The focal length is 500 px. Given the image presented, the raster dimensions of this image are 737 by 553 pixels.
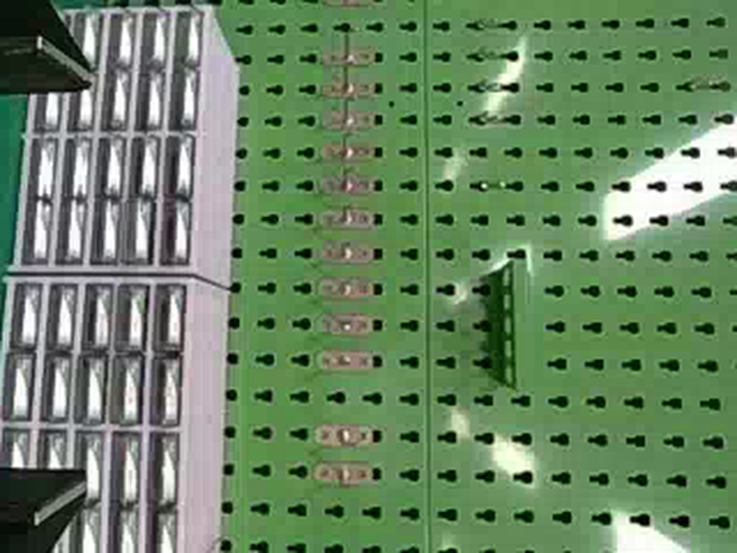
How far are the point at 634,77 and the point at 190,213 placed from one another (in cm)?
65.5

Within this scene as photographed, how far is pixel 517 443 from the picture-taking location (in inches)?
26.61

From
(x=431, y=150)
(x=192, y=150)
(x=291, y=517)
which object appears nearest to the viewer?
(x=192, y=150)

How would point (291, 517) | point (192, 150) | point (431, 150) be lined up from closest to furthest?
point (192, 150) → point (291, 517) → point (431, 150)

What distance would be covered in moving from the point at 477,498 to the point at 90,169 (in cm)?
63.5

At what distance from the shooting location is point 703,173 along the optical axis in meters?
0.727

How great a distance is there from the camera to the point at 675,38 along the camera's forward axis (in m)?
0.755

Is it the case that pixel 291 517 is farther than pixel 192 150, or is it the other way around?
pixel 291 517

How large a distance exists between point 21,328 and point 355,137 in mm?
494

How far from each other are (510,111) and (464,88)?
2.94 inches

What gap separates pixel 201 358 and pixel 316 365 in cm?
16.7

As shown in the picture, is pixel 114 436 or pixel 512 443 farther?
pixel 512 443

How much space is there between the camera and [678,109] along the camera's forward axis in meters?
0.740

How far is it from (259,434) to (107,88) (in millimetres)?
485

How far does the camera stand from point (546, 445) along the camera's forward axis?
0.672 m

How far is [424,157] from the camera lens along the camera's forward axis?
0.725 metres

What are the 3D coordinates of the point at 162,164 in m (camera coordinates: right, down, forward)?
(-0.237, -0.129, 0.557)

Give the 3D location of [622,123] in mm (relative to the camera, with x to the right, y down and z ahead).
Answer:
(369, -223, 748)

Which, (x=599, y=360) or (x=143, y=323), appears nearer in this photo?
(x=143, y=323)

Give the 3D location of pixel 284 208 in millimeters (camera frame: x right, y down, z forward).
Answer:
(-122, -98, 711)

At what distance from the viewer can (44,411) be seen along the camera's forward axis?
20.33 inches

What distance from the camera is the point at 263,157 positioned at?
722 mm

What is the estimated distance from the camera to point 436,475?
2.178ft
